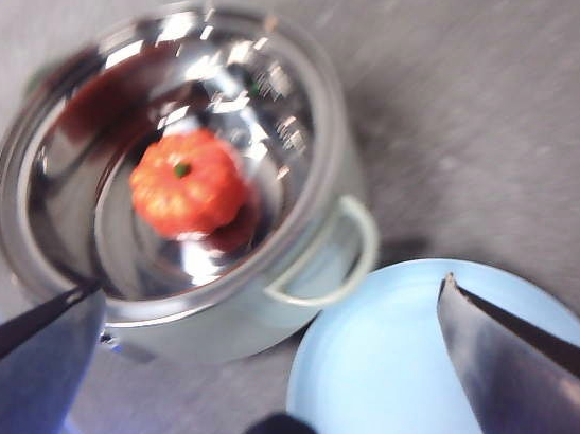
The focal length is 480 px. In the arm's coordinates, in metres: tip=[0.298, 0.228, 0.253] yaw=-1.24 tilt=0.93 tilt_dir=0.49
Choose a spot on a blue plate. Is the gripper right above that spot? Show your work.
Blue plate: at (374, 383)
Spot straight below the gripper: (338, 410)
Error right in the image ≈ 0.026 m
Error up in the image ≈ 0.017 m
Image right, in the arm's axes = (cos(yaw), sin(yaw)) = (cos(-1.24), sin(-1.24)) = (0.325, -0.946)
Image up, in the arm's axes = (-sin(yaw), cos(yaw)) = (0.946, 0.325)
Move = error right × image right + error up × image up = 0.026 × (0.325, -0.946) + 0.017 × (0.946, 0.325) = (0.025, -0.019) m
Goal = tip + move = (0.298, 0.228) + (0.025, -0.019) = (0.323, 0.209) m
Distance to move = √(0.025² + (-0.019)²) = 0.031 m
Lined up (within 0.02 m)? 0.031 ≥ 0.02, so no
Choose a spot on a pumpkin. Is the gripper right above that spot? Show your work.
Pumpkin: at (188, 190)
Spot straight below the gripper: (338, 410)
Error right in the image ≈ -0.085 m
Error up in the image ≈ 0.125 m
Image right, in the arm's axes = (cos(yaw), sin(yaw)) = (cos(-1.24), sin(-1.24)) = (0.325, -0.946)
Image up, in the arm's axes = (-sin(yaw), cos(yaw)) = (0.946, 0.325)
Move = error right × image right + error up × image up = -0.085 × (0.325, -0.946) + 0.125 × (0.946, 0.325) = (0.091, 0.121) m
Goal = tip + move = (0.298, 0.228) + (0.091, 0.121) = (0.389, 0.349) m
Distance to move = √(0.091² + 0.121²) = 0.151 m
Lined up (within 0.02 m)? 0.151 ≥ 0.02, so no
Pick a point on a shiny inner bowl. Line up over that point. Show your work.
Shiny inner bowl: at (218, 71)
Spot straight below the gripper: (338, 410)
Error right in the image ≈ -0.072 m
Error up in the image ≈ 0.235 m
Image right, in the arm's axes = (cos(yaw), sin(yaw)) = (cos(-1.24), sin(-1.24)) = (0.325, -0.946)
Image up, in the arm's axes = (-sin(yaw), cos(yaw)) = (0.946, 0.325)
Move = error right × image right + error up × image up = -0.072 × (0.325, -0.946) + 0.235 × (0.946, 0.325) = (0.199, 0.144) m
Goal = tip + move = (0.298, 0.228) + (0.199, 0.144) = (0.497, 0.372) m
Distance to move = √(0.199² + 0.144²) = 0.246 m
Already lined up (within 0.02 m)? 0.246 ≥ 0.02, so no
